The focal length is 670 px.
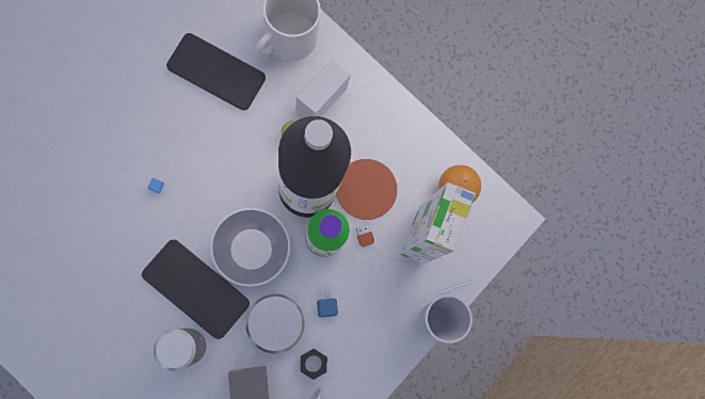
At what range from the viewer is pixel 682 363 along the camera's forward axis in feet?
3.366

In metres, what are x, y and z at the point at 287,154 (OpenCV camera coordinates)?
(-0.076, -0.053, 0.792)

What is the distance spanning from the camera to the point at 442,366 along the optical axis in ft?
5.462

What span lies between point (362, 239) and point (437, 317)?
16.5 cm

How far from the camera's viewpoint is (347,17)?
1.807 m

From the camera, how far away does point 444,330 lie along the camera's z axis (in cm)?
101.2

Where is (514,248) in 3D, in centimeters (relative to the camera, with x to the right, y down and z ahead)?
(25.5, 7.6, 106.0)

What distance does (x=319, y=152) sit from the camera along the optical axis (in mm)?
757

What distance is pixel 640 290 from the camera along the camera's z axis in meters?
1.756

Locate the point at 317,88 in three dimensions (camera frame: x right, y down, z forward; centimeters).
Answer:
(-5.2, -16.6, 100.8)

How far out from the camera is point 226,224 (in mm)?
995

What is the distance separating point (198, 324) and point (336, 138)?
38.3cm

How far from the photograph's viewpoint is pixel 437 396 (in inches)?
64.97

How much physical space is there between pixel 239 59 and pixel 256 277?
1.139 feet

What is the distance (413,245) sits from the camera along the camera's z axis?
3.094ft
